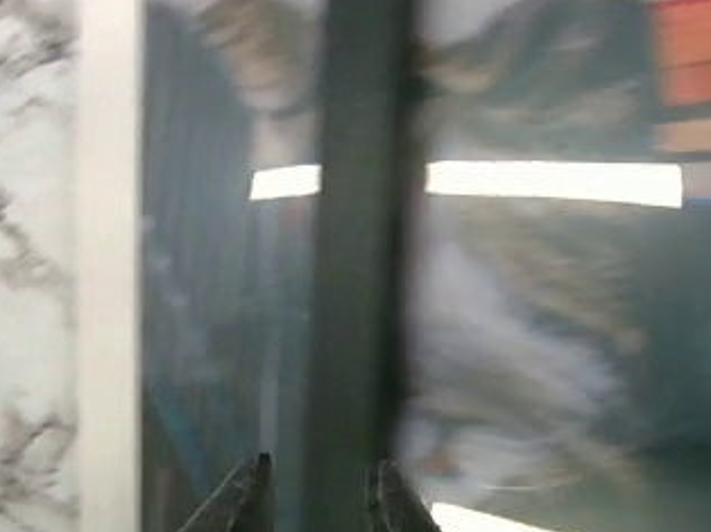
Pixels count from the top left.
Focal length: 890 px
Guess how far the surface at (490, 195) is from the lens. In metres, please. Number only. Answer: 0.232
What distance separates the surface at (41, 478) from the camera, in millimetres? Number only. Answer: 304
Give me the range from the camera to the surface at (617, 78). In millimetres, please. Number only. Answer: 218
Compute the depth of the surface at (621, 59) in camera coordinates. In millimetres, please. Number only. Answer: 218
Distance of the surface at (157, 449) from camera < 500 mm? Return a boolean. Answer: true
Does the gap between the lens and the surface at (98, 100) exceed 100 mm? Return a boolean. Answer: true
